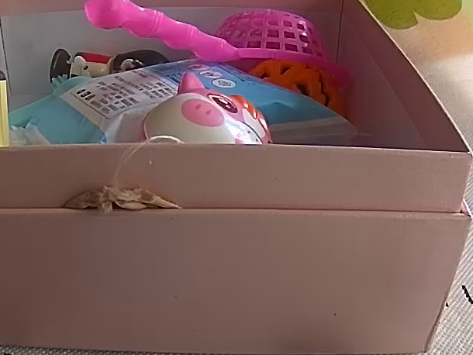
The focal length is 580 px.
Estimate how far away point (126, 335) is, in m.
0.167
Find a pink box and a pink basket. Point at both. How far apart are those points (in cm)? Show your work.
Pink box: at (126, 264), depth: about 14.9 cm
Pink basket: at (272, 39), depth: about 25.2 cm
Gap in the image plane: about 11.0 cm
Depth gap = 25.2 - 14.9 = 10.3 cm
Distance = sqrt(gap in the image plane^2 + depth gap^2) = sqrt(11.0^2 + 10.3^2) = 15.1 cm
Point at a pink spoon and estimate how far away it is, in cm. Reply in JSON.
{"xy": [157, 25], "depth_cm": 19.5}
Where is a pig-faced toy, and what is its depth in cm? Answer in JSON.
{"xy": [208, 121], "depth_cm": 16.3}
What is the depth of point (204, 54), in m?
0.234
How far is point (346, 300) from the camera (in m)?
0.156
